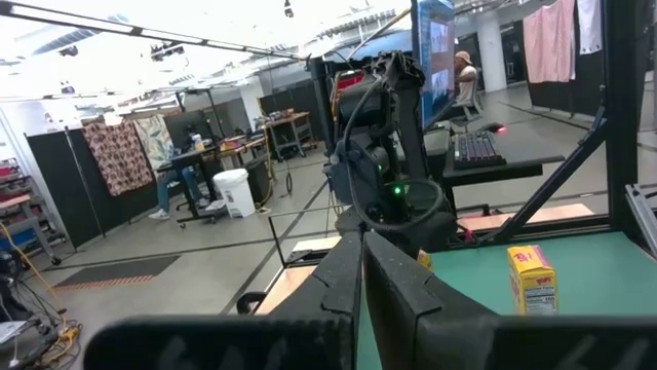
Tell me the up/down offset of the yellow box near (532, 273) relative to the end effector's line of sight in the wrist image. About 194 millimeters down.
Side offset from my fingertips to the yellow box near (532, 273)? Around 249 millimeters right.
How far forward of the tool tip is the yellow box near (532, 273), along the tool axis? Roughly 268 millimeters.
